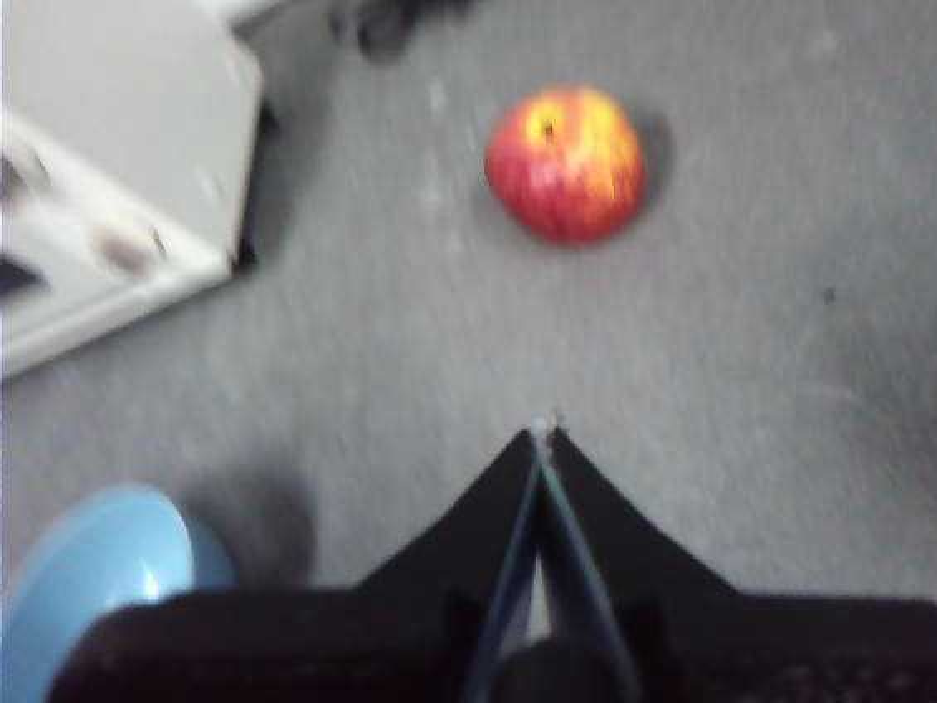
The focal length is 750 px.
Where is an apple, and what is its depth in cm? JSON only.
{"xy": [566, 164], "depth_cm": 35.1}
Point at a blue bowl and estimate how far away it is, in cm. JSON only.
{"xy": [126, 549], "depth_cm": 37.6}
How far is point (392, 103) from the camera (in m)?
0.522
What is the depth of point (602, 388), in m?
0.341
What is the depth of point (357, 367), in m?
0.410
